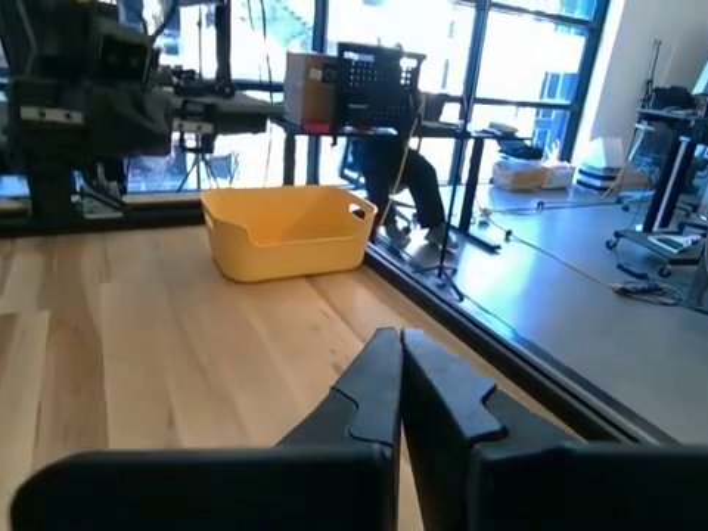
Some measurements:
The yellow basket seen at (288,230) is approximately 19.0 centimetres in width.
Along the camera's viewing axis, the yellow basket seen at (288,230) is 68.3 centimetres out.
